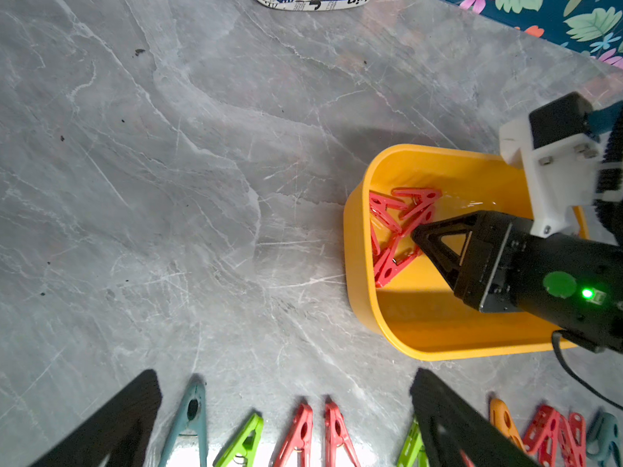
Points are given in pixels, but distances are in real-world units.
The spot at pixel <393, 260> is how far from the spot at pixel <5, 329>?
approx. 32.2 cm
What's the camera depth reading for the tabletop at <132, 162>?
approx. 22.0 cm
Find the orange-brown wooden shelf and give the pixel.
not in the image
